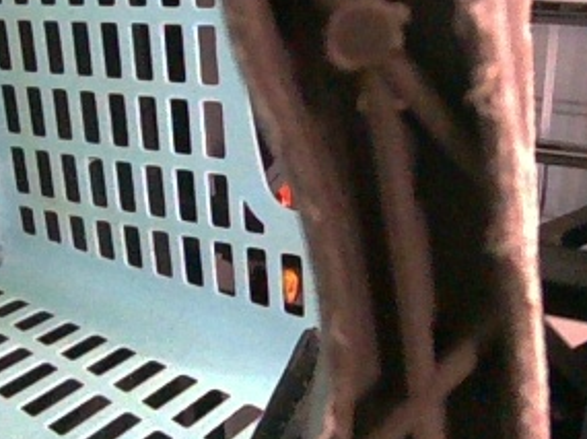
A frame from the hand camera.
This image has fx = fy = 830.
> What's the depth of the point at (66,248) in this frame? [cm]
Roughly 34.7 centimeters.
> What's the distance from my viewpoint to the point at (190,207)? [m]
Roughly 0.305 meters.
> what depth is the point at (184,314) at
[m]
Roughly 0.321 meters.
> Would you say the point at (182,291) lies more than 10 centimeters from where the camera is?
Yep.
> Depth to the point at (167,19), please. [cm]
Roughly 28.2 centimeters.
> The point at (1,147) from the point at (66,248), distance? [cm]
Roughly 5.1 centimeters.
